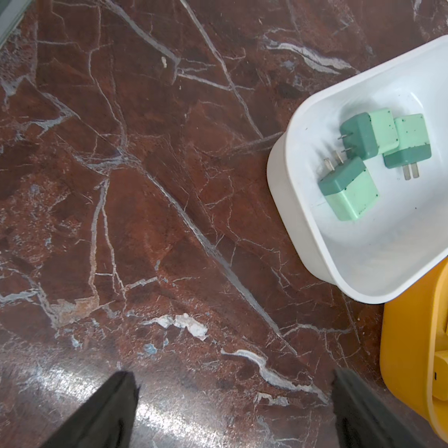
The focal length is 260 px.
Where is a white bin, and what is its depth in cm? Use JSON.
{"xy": [371, 254], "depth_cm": 27.5}
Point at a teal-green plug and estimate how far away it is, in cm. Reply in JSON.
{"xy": [348, 187], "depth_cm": 24.6}
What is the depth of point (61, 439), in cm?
6.4
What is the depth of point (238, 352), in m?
0.24
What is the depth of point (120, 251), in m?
0.21
